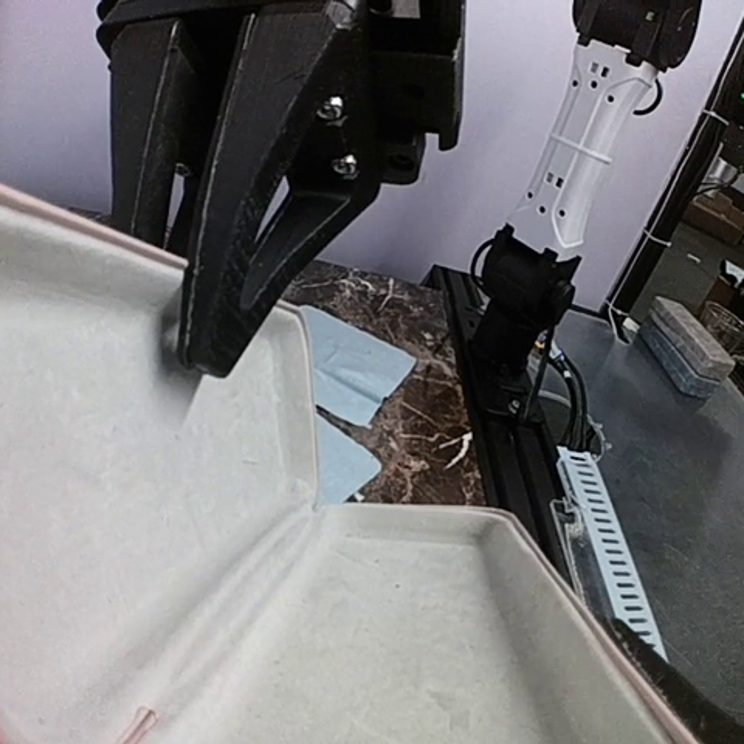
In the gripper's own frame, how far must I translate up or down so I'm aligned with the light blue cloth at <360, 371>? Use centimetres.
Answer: down 10.8
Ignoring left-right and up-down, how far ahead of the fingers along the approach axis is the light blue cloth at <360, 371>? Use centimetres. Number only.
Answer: 38.2
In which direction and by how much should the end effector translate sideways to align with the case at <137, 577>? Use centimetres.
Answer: left 5.4
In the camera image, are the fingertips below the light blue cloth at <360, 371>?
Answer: yes
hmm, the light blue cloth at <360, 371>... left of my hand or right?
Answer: left
